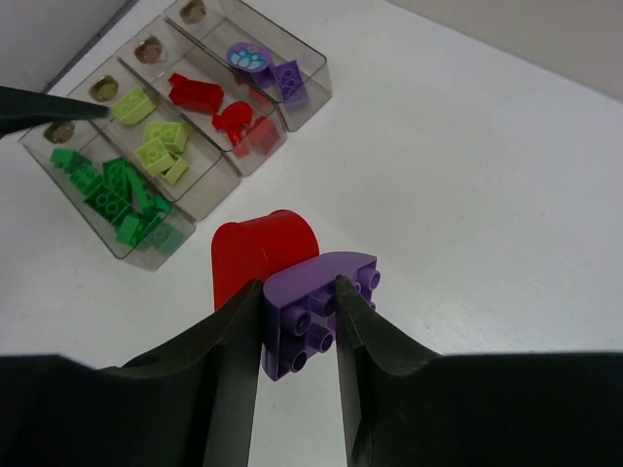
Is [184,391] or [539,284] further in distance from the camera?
[539,284]

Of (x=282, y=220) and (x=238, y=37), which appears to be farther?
(x=238, y=37)

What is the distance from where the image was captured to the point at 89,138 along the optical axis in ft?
1.703

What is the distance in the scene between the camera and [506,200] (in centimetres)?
40.3

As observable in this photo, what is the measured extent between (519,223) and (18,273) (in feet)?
1.950

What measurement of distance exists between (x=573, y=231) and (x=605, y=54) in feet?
0.596

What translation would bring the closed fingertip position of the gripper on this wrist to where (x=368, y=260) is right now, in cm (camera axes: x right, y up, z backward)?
(3.0, 0.9, -2.4)

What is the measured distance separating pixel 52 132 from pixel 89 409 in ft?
1.829

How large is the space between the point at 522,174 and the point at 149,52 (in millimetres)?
487

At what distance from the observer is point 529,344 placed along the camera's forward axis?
35.6 centimetres

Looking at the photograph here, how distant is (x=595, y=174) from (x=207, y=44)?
514mm

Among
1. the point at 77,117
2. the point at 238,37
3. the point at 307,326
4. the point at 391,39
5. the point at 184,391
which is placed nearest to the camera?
the point at 184,391

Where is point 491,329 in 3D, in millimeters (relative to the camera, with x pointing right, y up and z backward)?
(170, -89, -366)

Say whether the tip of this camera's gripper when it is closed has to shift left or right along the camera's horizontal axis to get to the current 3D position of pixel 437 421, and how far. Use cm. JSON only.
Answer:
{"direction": "right", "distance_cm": 1.6}

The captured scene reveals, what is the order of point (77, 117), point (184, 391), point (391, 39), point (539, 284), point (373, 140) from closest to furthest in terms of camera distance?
point (184, 391) < point (77, 117) < point (539, 284) < point (373, 140) < point (391, 39)

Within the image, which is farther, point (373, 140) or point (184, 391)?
point (373, 140)

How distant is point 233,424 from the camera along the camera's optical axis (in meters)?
0.081

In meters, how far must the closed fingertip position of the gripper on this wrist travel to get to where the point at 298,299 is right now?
0.015

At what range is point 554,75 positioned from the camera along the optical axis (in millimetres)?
438

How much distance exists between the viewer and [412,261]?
0.400 meters

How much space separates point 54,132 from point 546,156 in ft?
1.915

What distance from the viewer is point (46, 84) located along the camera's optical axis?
0.651 m

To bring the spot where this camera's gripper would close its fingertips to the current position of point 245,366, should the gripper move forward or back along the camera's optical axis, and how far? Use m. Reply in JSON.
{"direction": "back", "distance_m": 0.054}

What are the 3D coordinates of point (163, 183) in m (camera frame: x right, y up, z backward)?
(-0.187, 0.066, -0.477)

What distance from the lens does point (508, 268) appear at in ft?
1.250

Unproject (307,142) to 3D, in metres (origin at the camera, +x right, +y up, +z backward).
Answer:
(-0.008, 0.114, -0.468)

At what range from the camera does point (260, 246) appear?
0.507 feet
